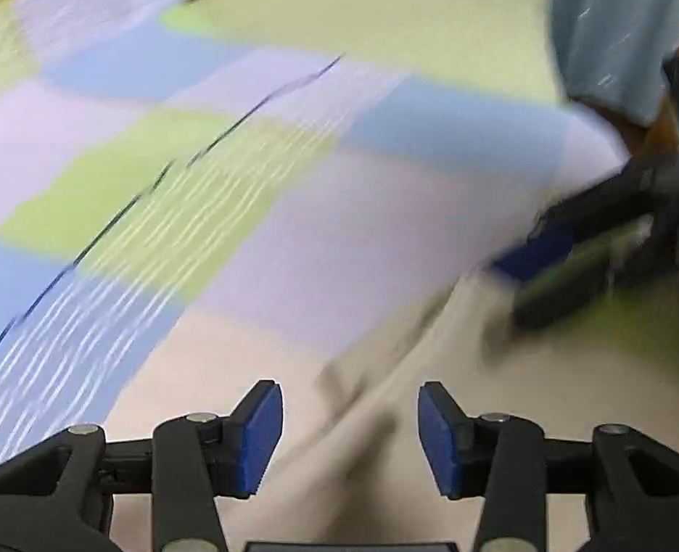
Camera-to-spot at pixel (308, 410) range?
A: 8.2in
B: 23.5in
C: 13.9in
A: 8.2in

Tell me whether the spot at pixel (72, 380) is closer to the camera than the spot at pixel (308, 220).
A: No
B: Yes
B: Yes

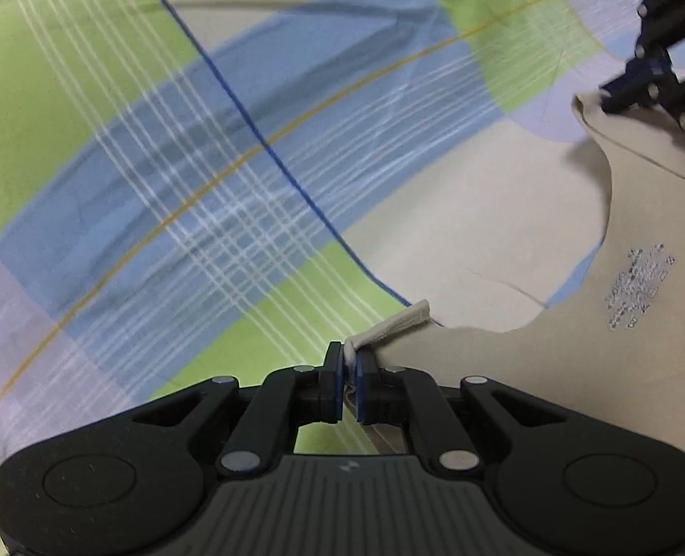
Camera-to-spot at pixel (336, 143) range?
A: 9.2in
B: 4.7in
A: 9.2in

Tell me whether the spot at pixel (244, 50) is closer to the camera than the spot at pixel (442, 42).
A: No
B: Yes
B: Yes

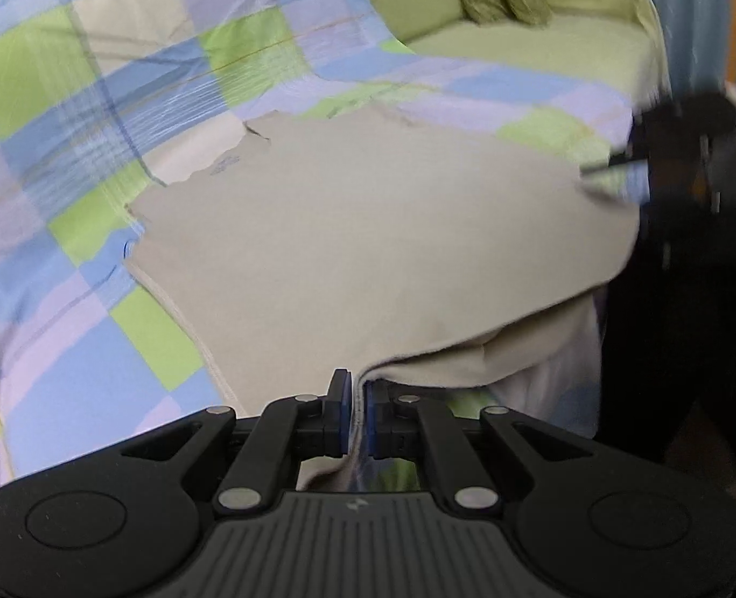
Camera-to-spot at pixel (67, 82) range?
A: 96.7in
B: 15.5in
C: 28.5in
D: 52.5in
B: 15.5in

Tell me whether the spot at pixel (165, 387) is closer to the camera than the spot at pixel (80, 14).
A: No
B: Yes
B: Yes

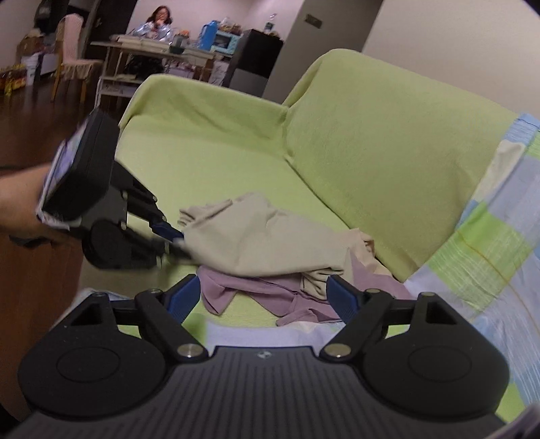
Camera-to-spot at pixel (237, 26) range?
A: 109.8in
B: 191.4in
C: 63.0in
A: 109.8in

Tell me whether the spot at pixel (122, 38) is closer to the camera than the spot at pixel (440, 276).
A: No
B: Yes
A: No

